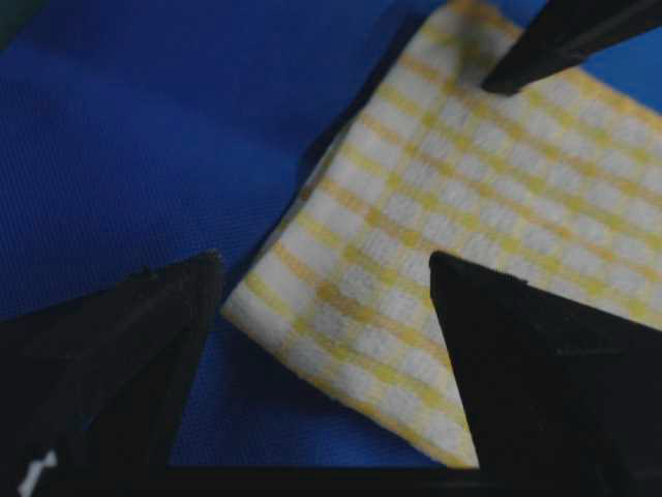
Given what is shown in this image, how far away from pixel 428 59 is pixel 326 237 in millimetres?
73

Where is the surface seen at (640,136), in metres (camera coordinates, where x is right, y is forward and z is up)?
(0.108, 0.220, 0.036)

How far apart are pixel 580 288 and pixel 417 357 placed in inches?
2.21

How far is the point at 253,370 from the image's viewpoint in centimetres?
19.4

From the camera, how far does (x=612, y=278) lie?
0.20 m

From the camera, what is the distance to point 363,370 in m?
0.18

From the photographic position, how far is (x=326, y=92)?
0.23 m

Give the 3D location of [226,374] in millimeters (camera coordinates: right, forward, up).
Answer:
(-27, 194, -38)

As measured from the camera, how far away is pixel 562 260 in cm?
20.3

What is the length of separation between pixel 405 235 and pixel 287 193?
0.04 m

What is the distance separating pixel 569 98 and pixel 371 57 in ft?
0.23

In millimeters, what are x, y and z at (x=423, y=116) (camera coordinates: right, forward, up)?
(34, 216, 42)

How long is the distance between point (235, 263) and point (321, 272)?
2.9 centimetres

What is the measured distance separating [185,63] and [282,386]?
4.68 inches

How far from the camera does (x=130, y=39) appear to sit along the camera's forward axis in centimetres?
23.6

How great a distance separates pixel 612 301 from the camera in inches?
7.83

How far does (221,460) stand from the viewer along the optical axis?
184 millimetres

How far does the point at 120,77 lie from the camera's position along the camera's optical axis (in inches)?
9.08
